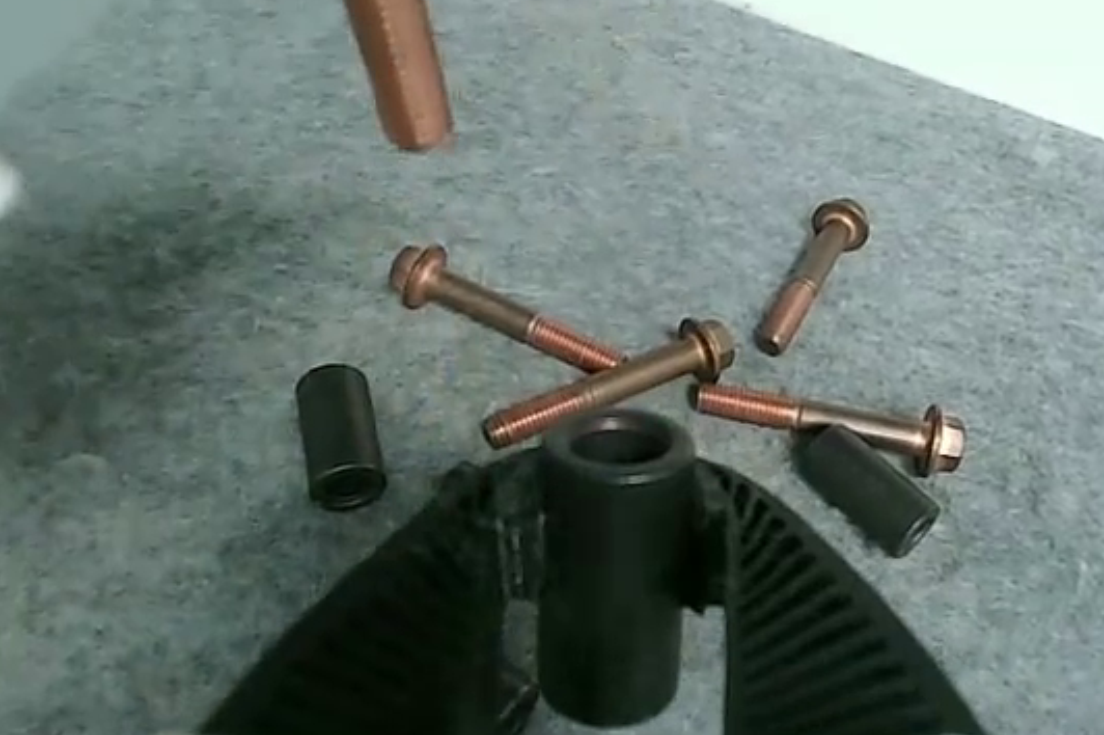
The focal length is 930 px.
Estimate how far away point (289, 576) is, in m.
0.206
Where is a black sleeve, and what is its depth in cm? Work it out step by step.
Location: (617, 580)
Edges: (621, 410), (624, 725)
Span in pixels = √((624 - 621)² + (725 - 410)²) = 315 px
Real span ≈ 4.1 cm
Depth = focal length · real span / span in pixels = 930 · 4.1 / 315 = 12.1 cm
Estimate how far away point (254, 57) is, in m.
0.356
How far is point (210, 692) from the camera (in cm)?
18.5
